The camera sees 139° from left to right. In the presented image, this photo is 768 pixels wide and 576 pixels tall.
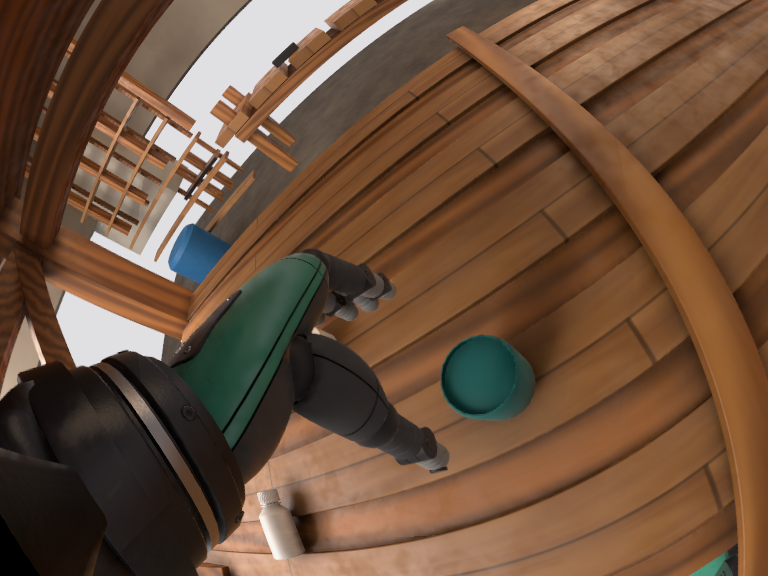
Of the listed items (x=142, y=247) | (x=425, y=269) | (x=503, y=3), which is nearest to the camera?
(x=425, y=269)

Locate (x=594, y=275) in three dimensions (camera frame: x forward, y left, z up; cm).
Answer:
(23.4, -18.3, 1.1)

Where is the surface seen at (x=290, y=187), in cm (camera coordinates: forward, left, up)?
(65.3, 20.6, 22.1)

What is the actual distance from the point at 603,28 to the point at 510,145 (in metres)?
0.339

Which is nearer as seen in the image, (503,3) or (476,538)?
(476,538)

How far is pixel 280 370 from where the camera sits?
0.085 metres

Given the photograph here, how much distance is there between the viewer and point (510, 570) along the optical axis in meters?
0.166

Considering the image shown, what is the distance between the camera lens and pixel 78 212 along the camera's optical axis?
2.133 metres

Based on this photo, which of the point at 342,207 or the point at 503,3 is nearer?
the point at 342,207

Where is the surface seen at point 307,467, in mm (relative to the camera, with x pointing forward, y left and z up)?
(328, 91, -213)

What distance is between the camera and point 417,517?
239mm

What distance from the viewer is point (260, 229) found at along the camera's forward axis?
0.661 meters

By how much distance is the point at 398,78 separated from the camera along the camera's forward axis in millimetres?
2400

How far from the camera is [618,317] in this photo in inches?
7.99

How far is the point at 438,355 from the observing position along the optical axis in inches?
11.80

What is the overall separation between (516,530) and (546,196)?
0.305m

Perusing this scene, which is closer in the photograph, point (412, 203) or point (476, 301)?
point (476, 301)

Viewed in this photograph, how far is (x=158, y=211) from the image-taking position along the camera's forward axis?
2585mm

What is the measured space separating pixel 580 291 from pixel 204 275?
266.8cm

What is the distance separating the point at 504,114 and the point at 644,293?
0.292 meters

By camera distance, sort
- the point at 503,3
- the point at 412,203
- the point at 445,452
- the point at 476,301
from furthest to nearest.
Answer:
the point at 503,3 > the point at 412,203 > the point at 476,301 > the point at 445,452

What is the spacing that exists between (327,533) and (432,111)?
0.608 meters

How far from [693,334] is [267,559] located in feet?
1.746
